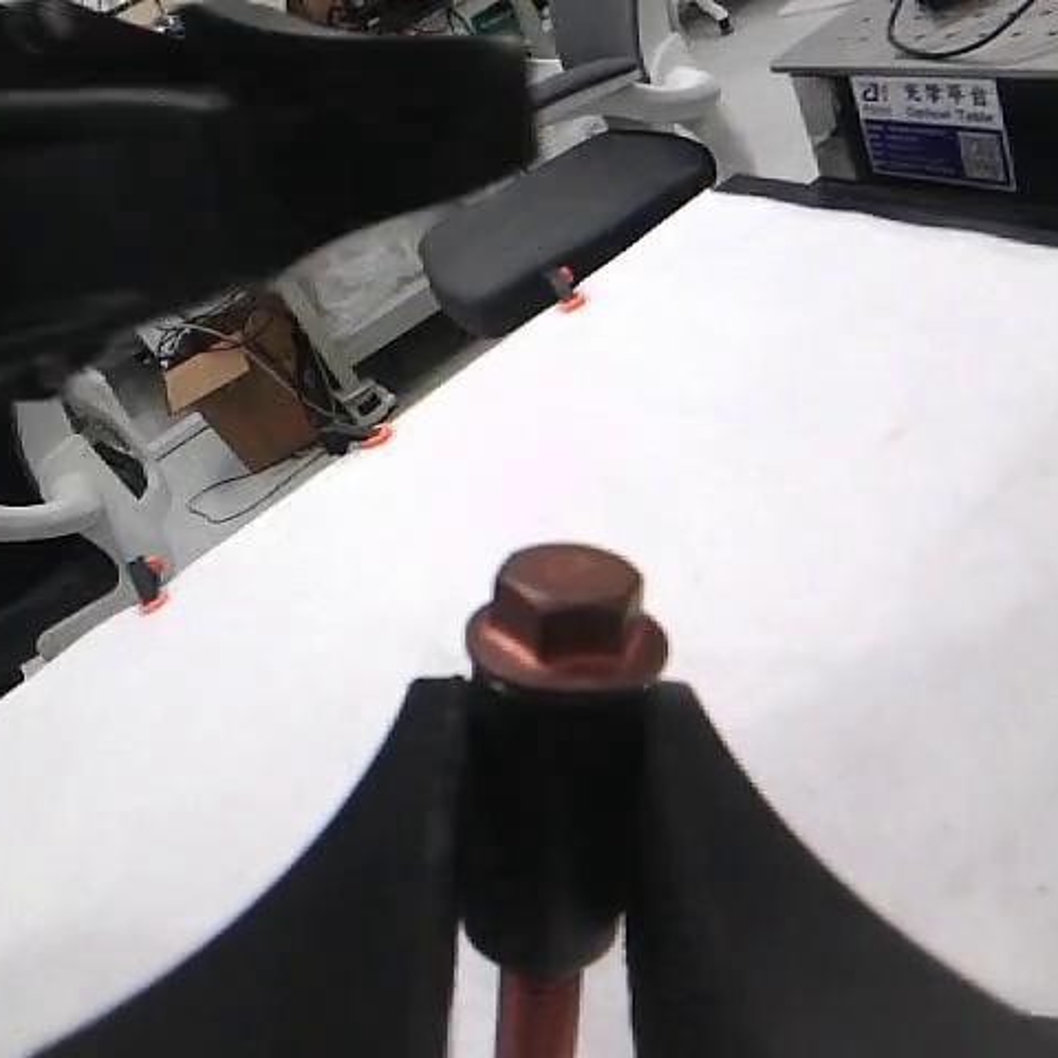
direction to move the cardboard box at (x=241, y=391) to reach the copper bolt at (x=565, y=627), left or right: right
Vertical direction in the photo, the cardboard box at (x=241, y=391) to the copper bolt: down.
the depth move for the cardboard box at (x=241, y=391) to reach the copper bolt, relative to the camera, is closer
